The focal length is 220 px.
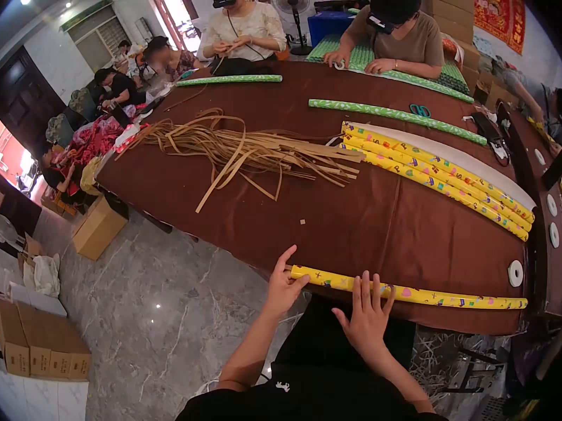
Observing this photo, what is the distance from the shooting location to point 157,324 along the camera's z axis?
115.6cm

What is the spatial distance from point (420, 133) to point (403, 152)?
0.209 m

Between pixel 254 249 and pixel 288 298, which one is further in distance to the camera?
pixel 254 249

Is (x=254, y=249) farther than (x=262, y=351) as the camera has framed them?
Yes

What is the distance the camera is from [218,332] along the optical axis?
110.5cm

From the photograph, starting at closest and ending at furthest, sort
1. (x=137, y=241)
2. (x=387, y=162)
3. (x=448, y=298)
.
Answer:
(x=448, y=298), (x=387, y=162), (x=137, y=241)

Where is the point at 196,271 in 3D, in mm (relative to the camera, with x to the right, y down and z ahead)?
(-547, 402, 1298)

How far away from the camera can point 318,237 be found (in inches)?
18.88

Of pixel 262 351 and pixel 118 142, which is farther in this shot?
pixel 118 142

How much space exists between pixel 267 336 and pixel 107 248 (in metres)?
2.017

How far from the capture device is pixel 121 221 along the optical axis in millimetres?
1501

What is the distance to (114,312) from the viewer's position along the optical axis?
1242 millimetres

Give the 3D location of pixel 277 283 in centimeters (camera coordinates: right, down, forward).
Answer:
(-0.6, 14.0, 39.5)

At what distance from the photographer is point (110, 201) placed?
1.425 meters

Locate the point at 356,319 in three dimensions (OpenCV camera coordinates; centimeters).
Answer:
(14.7, 20.7, 35.8)

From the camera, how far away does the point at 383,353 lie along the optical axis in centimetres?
31.2

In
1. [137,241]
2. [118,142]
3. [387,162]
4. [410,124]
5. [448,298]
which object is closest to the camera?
[448,298]

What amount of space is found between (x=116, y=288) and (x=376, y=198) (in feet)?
6.326

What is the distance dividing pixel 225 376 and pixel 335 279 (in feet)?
1.022

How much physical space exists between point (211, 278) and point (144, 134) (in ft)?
3.037

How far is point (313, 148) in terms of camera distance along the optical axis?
589 mm

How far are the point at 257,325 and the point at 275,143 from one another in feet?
1.590

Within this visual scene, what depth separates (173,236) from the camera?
1.461 m
